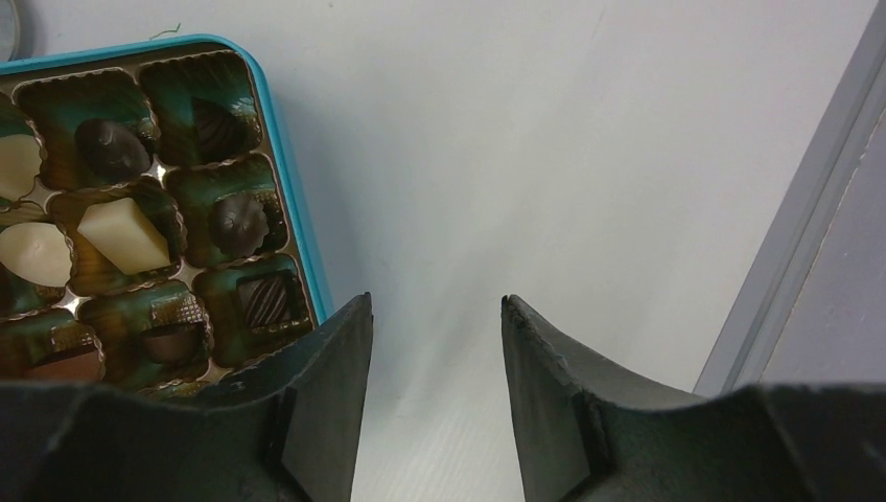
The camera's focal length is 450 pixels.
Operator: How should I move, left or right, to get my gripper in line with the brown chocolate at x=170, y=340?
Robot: Confirmed: left.
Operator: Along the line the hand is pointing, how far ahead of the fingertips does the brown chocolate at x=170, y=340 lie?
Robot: 1.5 centimeters more.
